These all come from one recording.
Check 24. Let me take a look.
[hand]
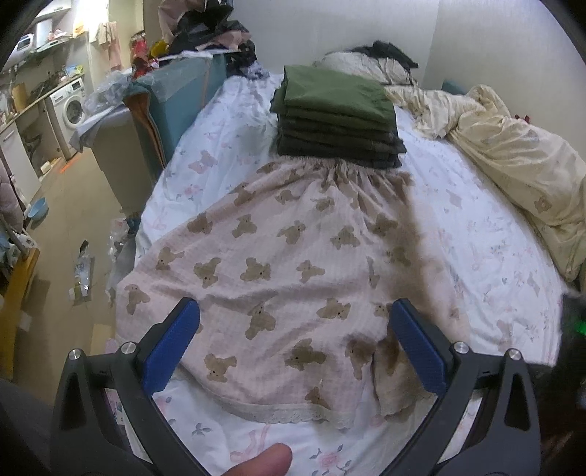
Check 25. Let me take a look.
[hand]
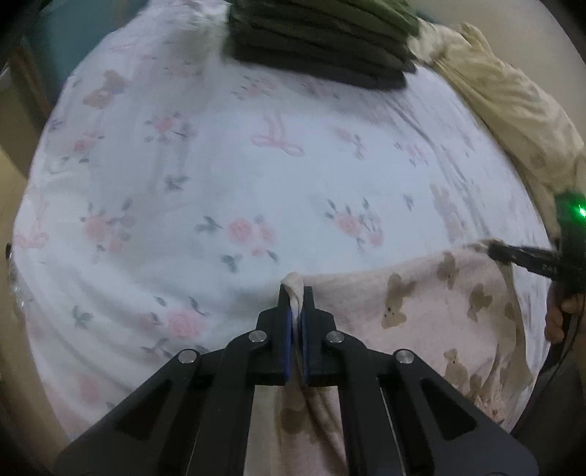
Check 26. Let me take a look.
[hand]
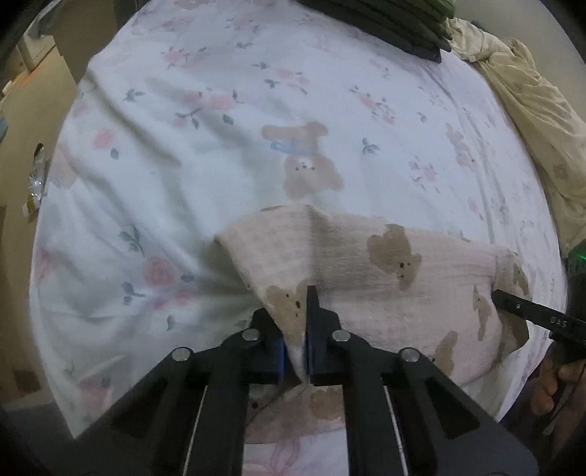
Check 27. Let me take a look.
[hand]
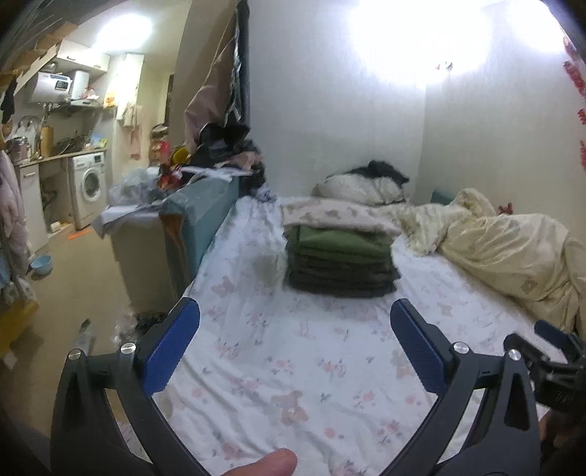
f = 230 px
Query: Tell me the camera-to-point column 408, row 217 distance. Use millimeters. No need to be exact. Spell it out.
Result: One thousand one hundred thirty-nine millimetres
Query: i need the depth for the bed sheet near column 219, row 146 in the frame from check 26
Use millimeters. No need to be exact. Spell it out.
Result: One hundred fourteen millimetres
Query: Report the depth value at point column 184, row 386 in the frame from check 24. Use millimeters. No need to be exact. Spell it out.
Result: One hundred ninety-four millimetres
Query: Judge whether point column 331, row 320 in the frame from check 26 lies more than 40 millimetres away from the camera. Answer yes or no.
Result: Yes
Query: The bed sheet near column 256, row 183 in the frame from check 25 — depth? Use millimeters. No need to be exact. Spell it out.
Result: One hundred fifty-eight millimetres
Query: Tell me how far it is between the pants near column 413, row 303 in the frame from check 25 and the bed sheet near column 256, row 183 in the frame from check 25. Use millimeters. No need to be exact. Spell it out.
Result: One hundred fifty-eight millimetres
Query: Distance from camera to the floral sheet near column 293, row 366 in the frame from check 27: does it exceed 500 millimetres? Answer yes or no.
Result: No
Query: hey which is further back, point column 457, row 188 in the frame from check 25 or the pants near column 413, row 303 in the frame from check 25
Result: Point column 457, row 188 in the frame from check 25
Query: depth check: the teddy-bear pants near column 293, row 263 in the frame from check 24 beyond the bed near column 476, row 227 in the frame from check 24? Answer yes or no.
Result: No
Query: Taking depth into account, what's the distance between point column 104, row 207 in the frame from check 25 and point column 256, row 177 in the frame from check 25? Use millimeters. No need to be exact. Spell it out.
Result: One hundred eighteen millimetres
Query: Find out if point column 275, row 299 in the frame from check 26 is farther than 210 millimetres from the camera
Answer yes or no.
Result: No
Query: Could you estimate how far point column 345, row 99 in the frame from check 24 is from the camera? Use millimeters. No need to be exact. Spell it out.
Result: Four hundred eleven millimetres
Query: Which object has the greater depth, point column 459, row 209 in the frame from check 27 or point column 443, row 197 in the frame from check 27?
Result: Point column 443, row 197 in the frame from check 27
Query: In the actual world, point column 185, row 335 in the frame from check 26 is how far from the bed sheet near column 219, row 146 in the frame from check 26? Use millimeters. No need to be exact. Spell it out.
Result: Ninety-nine millimetres
